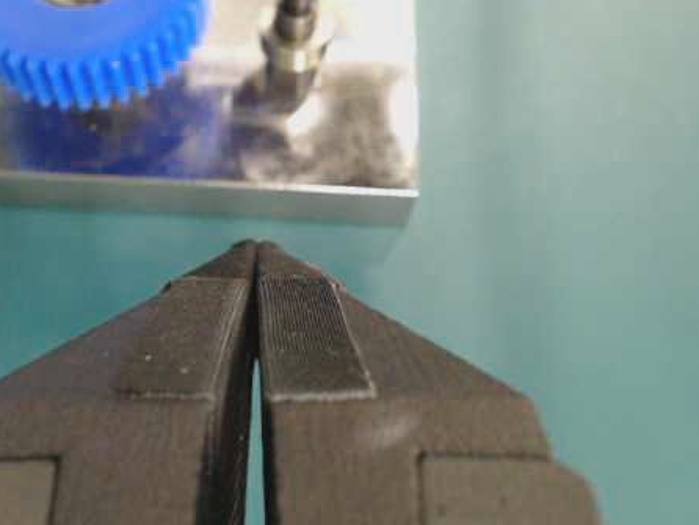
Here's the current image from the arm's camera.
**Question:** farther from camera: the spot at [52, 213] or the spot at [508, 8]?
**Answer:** The spot at [508, 8]

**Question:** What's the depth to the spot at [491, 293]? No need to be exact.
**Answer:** 32cm

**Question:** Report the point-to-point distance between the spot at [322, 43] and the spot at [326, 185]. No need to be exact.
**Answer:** 5cm

